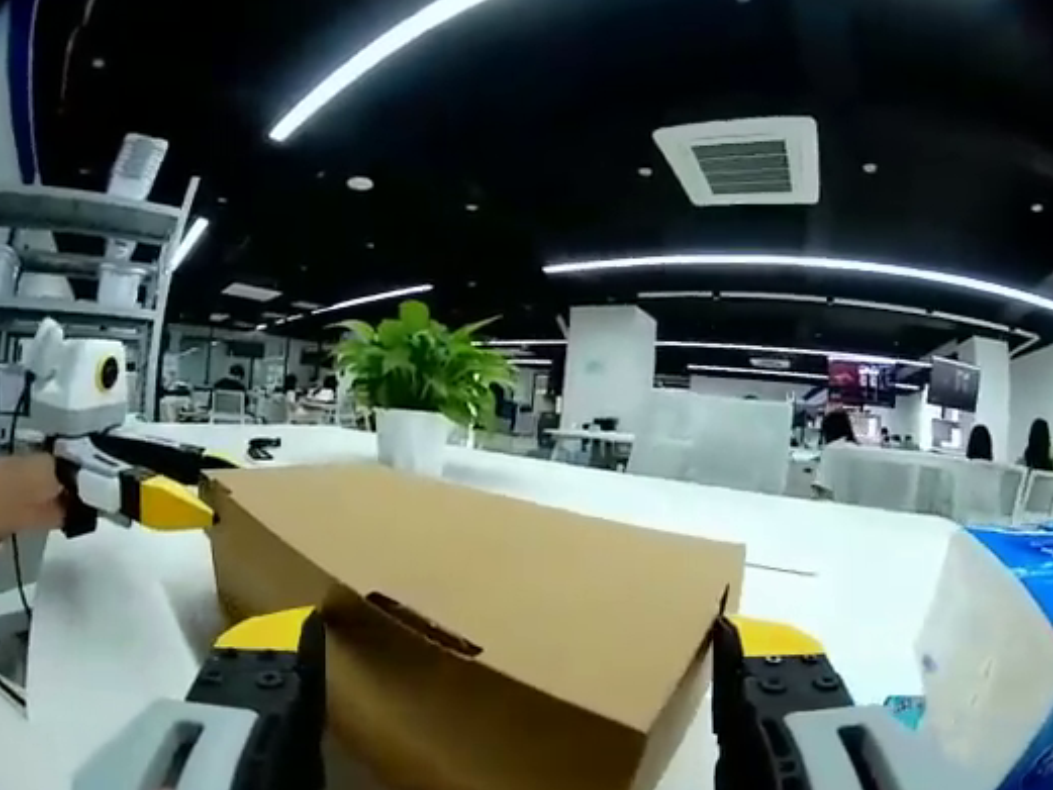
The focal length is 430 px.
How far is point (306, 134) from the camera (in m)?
2.195
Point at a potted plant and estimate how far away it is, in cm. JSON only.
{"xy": [419, 370], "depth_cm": 75.9}
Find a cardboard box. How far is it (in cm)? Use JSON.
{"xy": [518, 643], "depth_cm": 8.9}
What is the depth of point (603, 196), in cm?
287.2
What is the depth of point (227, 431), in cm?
118.7
